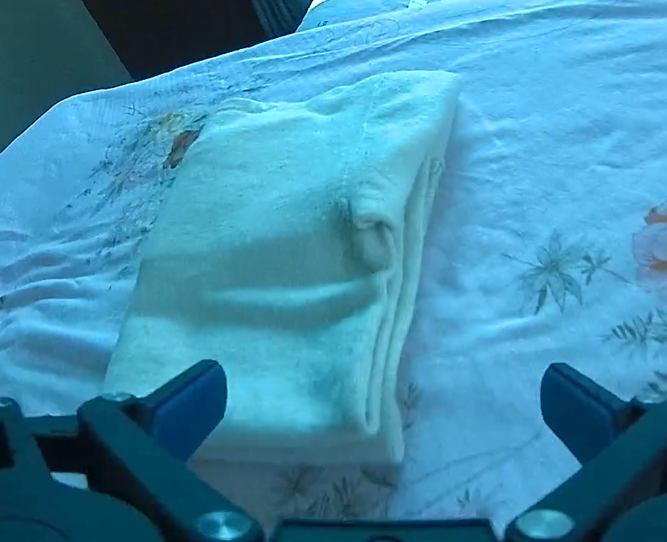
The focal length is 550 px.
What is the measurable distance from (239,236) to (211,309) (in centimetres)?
4.8

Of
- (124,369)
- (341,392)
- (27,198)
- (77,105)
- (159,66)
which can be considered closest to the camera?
(341,392)

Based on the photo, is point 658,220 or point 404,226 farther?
point 404,226

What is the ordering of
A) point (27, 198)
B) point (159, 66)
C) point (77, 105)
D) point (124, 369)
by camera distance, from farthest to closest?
1. point (159, 66)
2. point (77, 105)
3. point (27, 198)
4. point (124, 369)

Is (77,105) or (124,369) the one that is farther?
(77,105)

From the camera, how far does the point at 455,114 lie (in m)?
0.35

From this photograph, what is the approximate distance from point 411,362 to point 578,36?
0.962 feet

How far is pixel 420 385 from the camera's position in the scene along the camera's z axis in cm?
25.2

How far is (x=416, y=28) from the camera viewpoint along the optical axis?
1.611 ft

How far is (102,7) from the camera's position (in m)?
2.29

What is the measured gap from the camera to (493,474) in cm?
20.8

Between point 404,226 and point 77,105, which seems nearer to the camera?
point 404,226

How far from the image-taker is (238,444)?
260 millimetres

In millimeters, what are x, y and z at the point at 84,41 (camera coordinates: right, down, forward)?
(-1255, -1103, 2341)

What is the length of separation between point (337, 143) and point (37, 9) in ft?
8.23

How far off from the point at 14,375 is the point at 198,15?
218.0 centimetres

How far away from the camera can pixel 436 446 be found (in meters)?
0.23

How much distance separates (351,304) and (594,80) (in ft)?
0.76

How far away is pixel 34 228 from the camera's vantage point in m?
0.58

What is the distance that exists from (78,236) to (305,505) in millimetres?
401

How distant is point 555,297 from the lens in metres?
0.25

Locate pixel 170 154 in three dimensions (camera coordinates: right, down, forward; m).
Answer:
(-0.169, -0.118, 0.539)

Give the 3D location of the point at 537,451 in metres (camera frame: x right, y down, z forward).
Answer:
(0.082, 0.075, 0.205)
